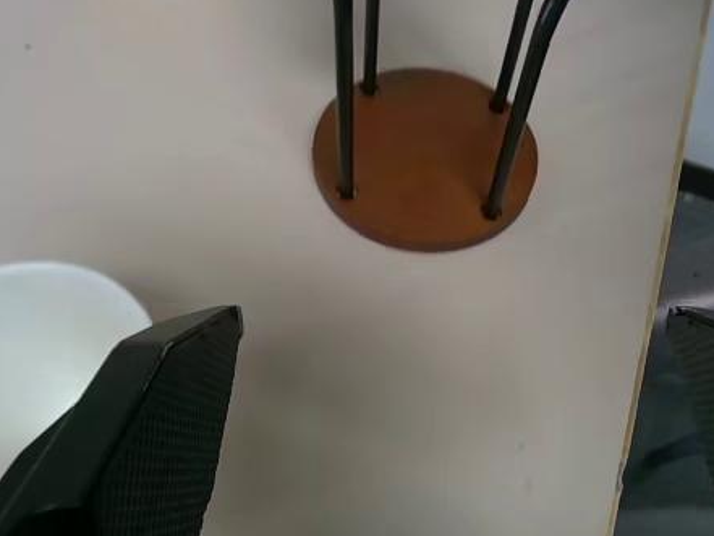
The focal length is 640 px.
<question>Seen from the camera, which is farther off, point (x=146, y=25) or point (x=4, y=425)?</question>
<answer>point (x=146, y=25)</answer>
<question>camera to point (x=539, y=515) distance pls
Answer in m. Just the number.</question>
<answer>0.229</answer>
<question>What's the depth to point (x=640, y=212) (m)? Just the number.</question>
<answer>0.290</answer>
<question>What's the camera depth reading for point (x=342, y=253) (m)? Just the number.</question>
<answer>0.280</answer>
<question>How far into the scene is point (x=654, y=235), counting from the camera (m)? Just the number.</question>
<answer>0.284</answer>
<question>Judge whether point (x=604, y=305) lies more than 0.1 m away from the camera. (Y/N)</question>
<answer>Y</answer>
